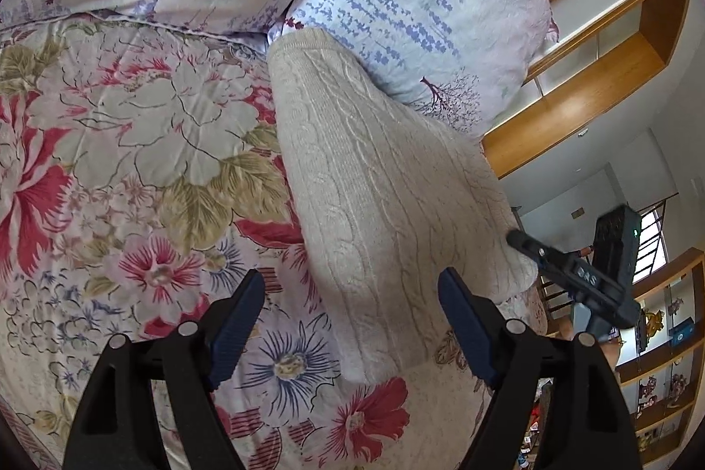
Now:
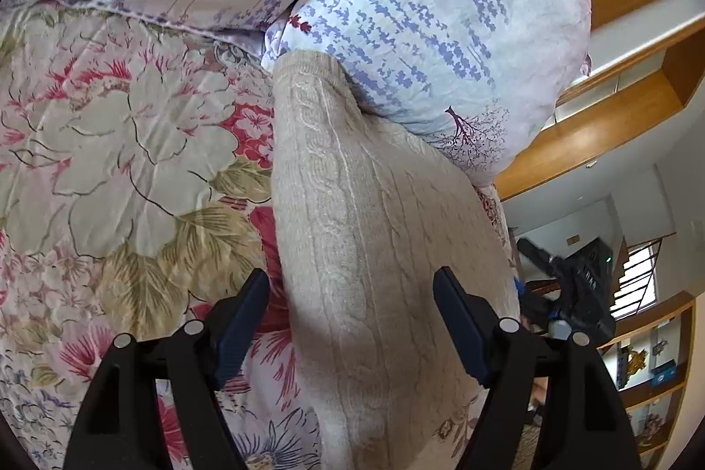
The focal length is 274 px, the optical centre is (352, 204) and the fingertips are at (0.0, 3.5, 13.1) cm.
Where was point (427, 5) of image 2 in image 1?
out of view
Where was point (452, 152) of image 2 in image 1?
[434, 118]
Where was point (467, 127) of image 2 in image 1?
[442, 94]
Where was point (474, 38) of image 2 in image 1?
[434, 18]
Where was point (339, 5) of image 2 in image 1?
[323, 6]
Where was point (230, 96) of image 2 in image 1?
[248, 81]
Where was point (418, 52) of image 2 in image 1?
[389, 35]
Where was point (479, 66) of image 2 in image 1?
[443, 41]
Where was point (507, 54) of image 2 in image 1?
[466, 28]
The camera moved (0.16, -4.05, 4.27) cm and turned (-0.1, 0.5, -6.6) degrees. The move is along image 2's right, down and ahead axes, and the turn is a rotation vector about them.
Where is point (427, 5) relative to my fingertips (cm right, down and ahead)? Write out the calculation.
Match in image 1: out of view, so can't triangulate
Depth ~ 15.7 cm
Right of the camera ~ 5.5 cm
Down from the camera ~ -14.8 cm
From the fingertips = (right, down, depth) - fingertips = (5.5, -14.8, 15.7) - (0.0, 3.5, 13.1) = (5.5, -18.3, 2.6) cm
Between the fingers? no
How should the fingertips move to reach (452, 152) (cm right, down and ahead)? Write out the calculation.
Match in image 1: (434, 118)
Lens distortion: too large to triangulate
Depth ~ 29.4 cm
Right of the camera ~ 11.5 cm
Down from the camera ~ -6.0 cm
From the fingertips = (right, down, depth) - fingertips = (11.5, -6.0, 29.4) - (0.0, 3.5, 13.1) = (11.5, -9.5, 16.3) cm
Between the fingers? no
